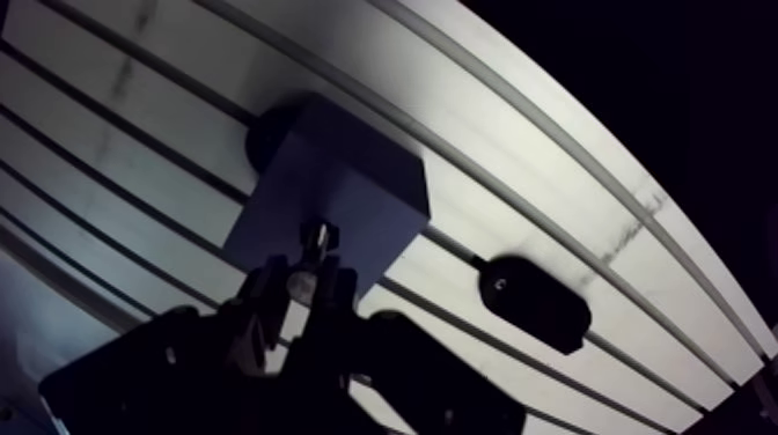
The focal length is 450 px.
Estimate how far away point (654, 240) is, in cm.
28.3
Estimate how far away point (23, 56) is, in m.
0.23
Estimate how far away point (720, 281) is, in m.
0.30
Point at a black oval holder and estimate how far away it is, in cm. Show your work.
Location: (535, 302)
Opposite edges: (514, 324), (546, 270)
Apparent size = √((546 - 514)² + (324 - 270)²) = 63 px
Physical size ≈ 4.4 cm
Depth = focal length × physical size / apparent size = 450 × 4.4 / 63 = 31.4 cm
